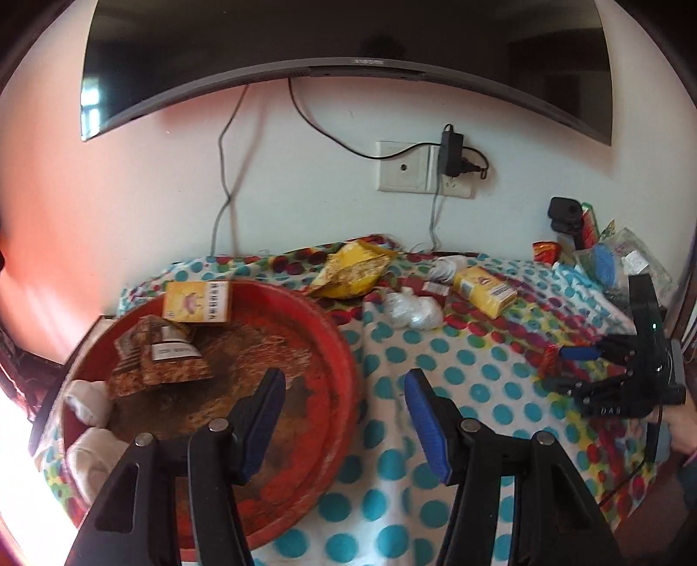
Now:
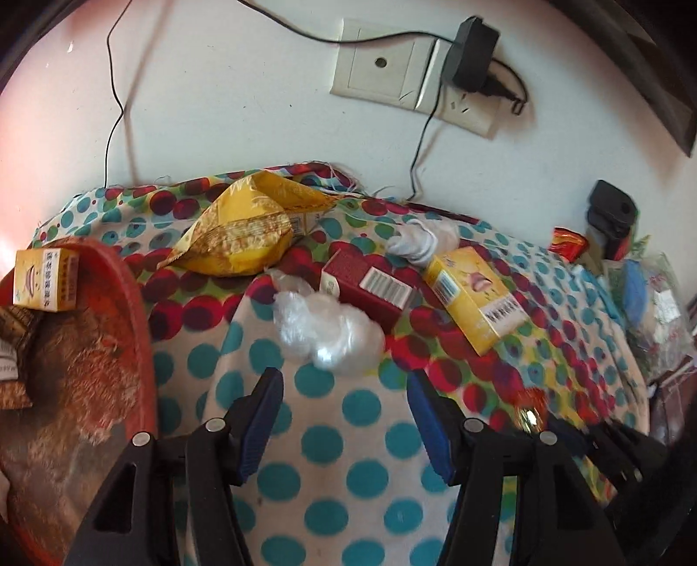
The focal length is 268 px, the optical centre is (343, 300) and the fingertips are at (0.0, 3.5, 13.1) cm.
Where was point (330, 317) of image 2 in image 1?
[416, 301]
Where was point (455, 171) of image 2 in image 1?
[457, 225]
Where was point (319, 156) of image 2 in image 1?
[376, 230]
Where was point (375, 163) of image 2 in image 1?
[409, 230]
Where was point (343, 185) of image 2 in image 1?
[391, 247]
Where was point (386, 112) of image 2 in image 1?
[411, 197]
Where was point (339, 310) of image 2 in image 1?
[418, 298]
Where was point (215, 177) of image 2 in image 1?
[315, 248]
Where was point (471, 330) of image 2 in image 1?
[485, 305]
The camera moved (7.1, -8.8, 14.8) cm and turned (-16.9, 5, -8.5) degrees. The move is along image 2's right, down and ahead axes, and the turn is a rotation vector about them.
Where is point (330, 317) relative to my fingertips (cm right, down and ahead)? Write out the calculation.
Match in image 1: (416, 301)
Lens distortion: small
Without the rotation = (416, 301) rotated by (16.9, -5, 8.5) degrees = (399, 230)
Parallax in y = 230 - 317 = -87 px
Pixels from centre = 230 - 300 = -70 px
Depth = (focal length * move down - pixels from centre * move ahead) / parallax = (268 * (-8.8) - (-70) * 14.8) / (-87) = (-2358.4 - (-1036)) / (-87) = -1322.4 / (-87) = 15.2 cm
Right of the camera = (x - centre x) * depth / focal length = (330 - 343) * 15.2 / 268 = -0.7 cm
Down from the camera = (y - centre y) * depth / focal length = (317 - 300) * 15.2 / 268 = 1.0 cm
Offset = (right, down, depth) - fingertips = (-0.7, 1.0, 15.2) - (0.0, 3.5, 13.1) = (-0.7, -2.5, 2.1) cm
If I closed now, would that point be between the fingertips? no
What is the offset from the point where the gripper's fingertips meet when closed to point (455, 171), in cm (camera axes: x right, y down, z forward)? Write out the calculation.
Match in image 1: (457, 225)
Lens distortion: too large to triangulate
Depth by eye ≈ 26.4 cm
Right of the camera ≈ 12.9 cm
Down from the camera ≈ -14.8 cm
Offset = (right, down, depth) - fingertips = (12.9, -14.8, 26.4) - (0.0, 3.5, 13.1) = (12.9, -18.3, 13.3) cm
If I closed now, would that point be between the fingertips? no
